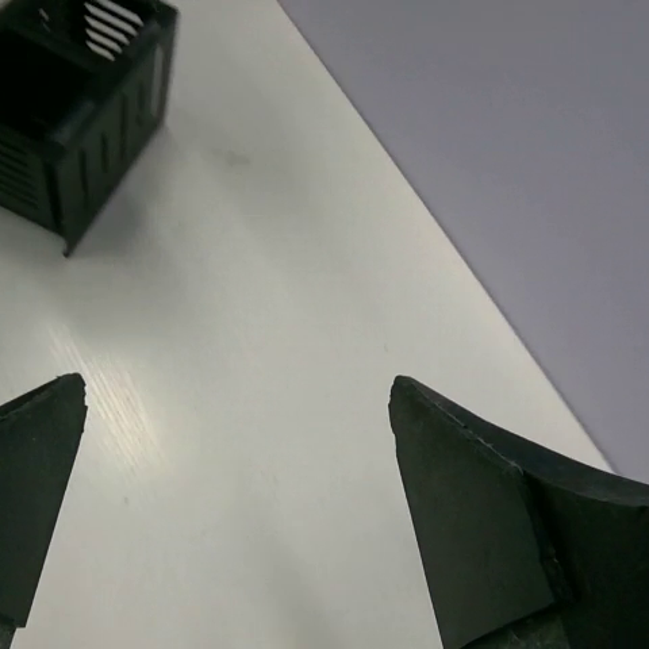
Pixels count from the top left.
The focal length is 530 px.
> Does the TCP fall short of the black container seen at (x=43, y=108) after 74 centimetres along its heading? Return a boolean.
False
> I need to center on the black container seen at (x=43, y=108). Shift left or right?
Left, as far as I can tell.
